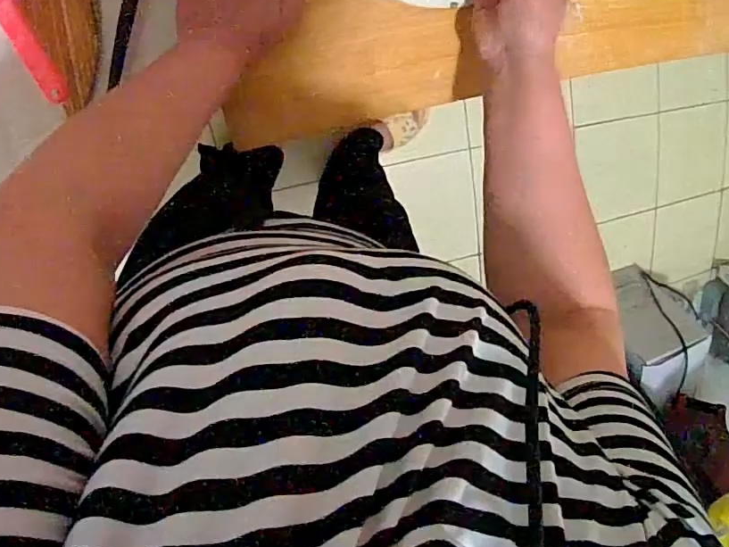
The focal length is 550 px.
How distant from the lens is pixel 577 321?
381 mm

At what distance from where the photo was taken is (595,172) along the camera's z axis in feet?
4.55

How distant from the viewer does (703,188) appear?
1.48 metres

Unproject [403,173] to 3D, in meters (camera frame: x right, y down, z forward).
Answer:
(0.076, -0.190, 1.043)

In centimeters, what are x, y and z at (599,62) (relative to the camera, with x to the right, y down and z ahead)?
(23.9, -20.3, 48.3)

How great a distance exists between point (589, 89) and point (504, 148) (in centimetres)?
103.9

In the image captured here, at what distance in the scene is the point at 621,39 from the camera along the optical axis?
0.47 meters

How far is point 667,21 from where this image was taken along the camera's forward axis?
1.523 ft

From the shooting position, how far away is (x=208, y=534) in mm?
144

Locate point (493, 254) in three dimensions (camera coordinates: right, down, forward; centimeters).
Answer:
(9.9, -1.3, 41.7)

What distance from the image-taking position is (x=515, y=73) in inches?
15.15

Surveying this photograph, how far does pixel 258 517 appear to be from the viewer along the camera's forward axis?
155mm

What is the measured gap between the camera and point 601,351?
0.38 m
